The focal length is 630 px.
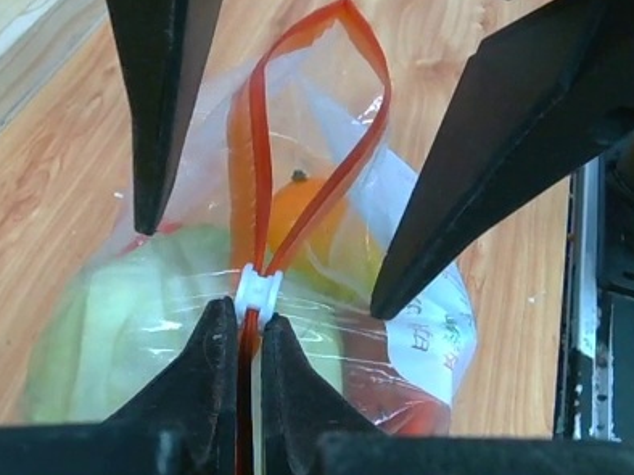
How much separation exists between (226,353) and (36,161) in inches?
15.05

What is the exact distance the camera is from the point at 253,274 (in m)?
0.14

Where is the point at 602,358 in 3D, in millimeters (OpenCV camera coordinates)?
(174, 74, 400)

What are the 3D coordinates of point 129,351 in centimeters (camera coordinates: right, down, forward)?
(-4.6, 2.8, 15.0)

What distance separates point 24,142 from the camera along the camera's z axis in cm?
44.5

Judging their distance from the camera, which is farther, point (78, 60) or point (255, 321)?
point (78, 60)

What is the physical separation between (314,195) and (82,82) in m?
0.38

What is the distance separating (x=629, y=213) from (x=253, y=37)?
0.33 meters

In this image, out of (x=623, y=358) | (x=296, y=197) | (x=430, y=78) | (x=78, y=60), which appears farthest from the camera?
(x=430, y=78)

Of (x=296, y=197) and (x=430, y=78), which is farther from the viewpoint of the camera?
(x=430, y=78)

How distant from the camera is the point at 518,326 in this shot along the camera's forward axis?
0.41 m

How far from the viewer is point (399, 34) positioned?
568mm

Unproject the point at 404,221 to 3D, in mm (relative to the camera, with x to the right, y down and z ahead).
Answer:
(22, -4, 162)

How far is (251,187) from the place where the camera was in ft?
0.54

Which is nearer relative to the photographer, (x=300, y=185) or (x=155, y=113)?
(x=155, y=113)

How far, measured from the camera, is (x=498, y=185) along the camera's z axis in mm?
128

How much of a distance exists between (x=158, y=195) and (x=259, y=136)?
40 mm

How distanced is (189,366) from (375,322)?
76 millimetres

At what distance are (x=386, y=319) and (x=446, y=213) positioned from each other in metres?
0.04

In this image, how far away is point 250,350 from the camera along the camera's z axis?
11.7 centimetres

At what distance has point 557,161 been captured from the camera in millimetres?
121

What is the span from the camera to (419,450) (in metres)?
0.04

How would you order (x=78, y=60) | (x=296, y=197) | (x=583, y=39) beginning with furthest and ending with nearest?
(x=78, y=60) > (x=296, y=197) > (x=583, y=39)
